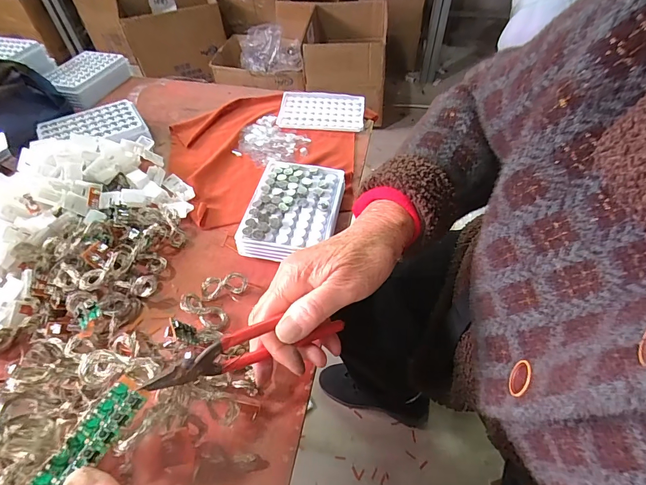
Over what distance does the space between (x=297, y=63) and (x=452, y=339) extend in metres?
1.302

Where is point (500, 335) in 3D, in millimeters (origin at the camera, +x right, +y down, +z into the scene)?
(127, 66, 261)

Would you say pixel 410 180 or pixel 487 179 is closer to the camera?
pixel 410 180

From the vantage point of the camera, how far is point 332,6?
142.9 centimetres

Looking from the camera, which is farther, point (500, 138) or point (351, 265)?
point (500, 138)

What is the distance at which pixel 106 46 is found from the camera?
166.2 cm

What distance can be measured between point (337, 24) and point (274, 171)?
1246mm

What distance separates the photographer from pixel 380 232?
27.5 cm

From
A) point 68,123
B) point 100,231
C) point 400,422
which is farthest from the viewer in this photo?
point 400,422

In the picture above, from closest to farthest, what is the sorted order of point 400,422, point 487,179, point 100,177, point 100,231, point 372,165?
point 487,179, point 100,231, point 100,177, point 400,422, point 372,165

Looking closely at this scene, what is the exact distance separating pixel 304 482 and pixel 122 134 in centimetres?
69.5

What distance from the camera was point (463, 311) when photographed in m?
0.381

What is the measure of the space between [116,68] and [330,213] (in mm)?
488

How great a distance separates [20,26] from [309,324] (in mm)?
2183

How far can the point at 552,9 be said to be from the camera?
110.1 centimetres

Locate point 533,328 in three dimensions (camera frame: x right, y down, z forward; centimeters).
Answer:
(13.5, 5.5, 23.5)

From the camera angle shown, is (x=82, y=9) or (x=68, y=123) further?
(x=82, y=9)

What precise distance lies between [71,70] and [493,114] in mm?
664

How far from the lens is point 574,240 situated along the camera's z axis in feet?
0.680

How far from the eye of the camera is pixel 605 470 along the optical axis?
0.178 m

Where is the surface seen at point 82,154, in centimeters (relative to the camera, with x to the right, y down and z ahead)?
(-29.2, -10.6, 44.4)

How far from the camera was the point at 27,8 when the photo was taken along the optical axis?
1.519 meters

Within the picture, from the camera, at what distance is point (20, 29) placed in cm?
164.0
